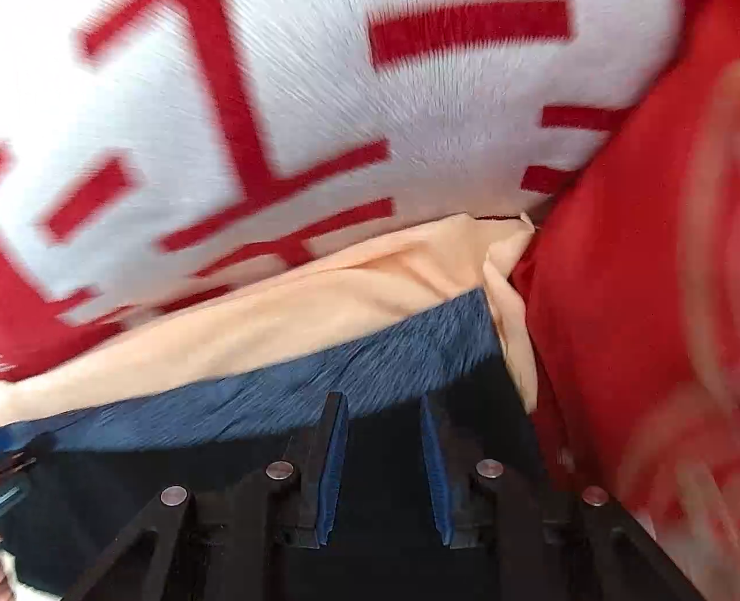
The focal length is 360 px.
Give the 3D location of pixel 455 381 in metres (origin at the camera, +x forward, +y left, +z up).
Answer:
(0.155, -0.038, -0.037)

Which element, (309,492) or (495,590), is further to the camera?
(309,492)

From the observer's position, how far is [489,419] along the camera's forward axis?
0.144 meters

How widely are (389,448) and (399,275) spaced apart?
0.273 ft

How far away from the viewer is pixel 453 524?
64 millimetres

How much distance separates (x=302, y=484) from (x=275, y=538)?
18mm

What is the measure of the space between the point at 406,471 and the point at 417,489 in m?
0.010

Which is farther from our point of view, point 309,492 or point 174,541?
point 309,492

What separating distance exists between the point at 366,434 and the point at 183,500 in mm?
102

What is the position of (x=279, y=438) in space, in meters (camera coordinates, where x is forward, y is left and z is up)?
(0.168, 0.047, -0.070)

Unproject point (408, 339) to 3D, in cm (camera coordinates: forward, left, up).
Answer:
(16.8, -1.8, -1.8)

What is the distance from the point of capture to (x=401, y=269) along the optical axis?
0.578 feet

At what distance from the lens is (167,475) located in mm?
173

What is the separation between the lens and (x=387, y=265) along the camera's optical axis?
0.178m

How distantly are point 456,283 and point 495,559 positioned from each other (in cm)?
13.6

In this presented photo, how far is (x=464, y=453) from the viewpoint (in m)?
0.086

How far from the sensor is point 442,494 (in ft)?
0.247

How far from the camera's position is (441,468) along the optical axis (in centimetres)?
8.1

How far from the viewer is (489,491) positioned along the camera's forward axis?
2.73 inches

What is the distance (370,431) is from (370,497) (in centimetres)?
3.2
